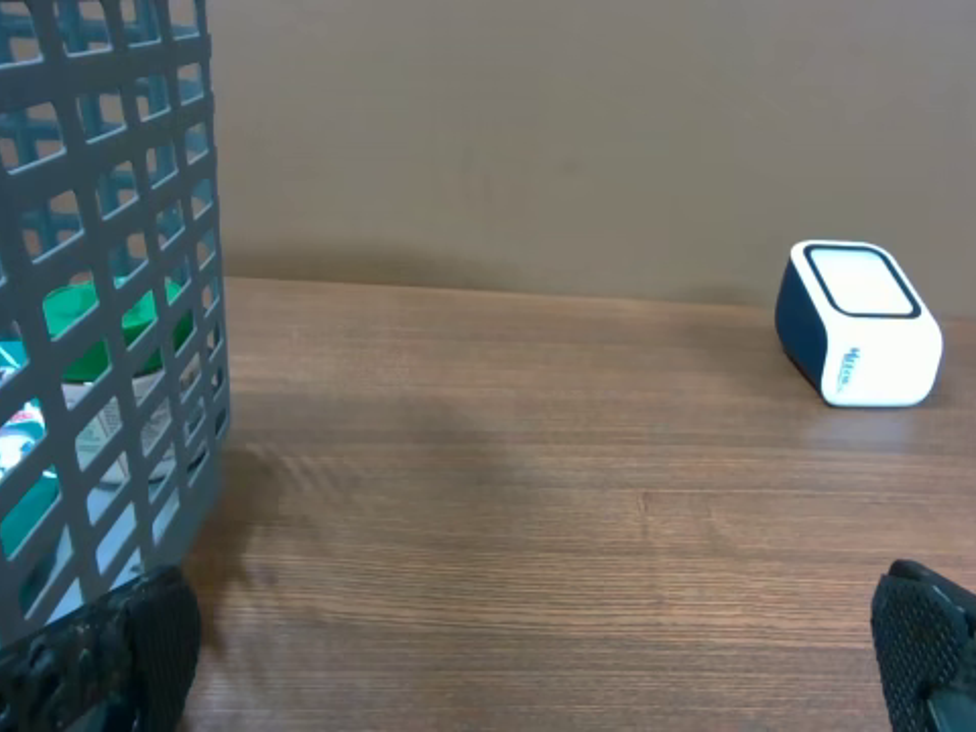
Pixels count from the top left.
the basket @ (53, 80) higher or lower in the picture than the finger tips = higher
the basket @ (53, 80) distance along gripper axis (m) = 0.11
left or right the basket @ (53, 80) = left
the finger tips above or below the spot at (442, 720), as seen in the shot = above
